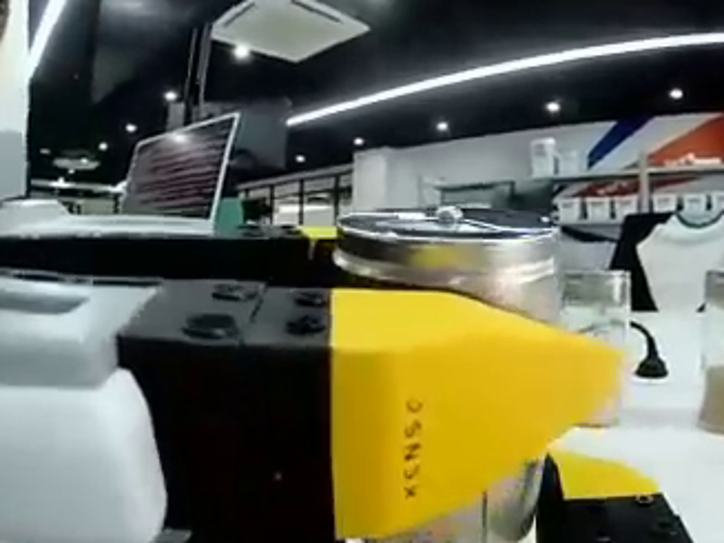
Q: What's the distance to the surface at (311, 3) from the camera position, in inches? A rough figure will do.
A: 107
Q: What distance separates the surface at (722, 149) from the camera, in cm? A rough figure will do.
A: 374
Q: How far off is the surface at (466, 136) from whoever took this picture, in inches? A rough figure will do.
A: 216
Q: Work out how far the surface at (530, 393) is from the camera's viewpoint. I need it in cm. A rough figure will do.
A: 6
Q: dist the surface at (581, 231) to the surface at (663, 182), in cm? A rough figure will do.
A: 110
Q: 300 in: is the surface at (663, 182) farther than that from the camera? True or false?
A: False
